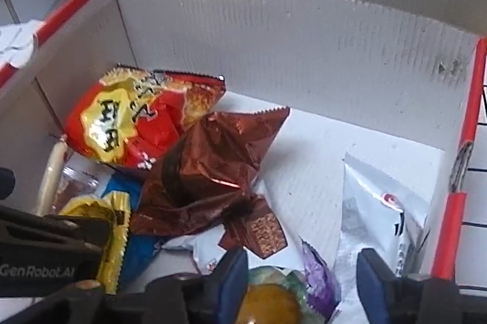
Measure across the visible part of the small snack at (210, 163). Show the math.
Actual size: about 7.0 cm
Opposite edges: (204, 229), (216, 111)
Size in pixels = sqrt((216 - 204)^2 + (229 - 111)^2) = 119 px
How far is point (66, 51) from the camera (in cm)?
28.6
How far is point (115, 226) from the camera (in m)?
0.242
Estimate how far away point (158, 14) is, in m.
0.322
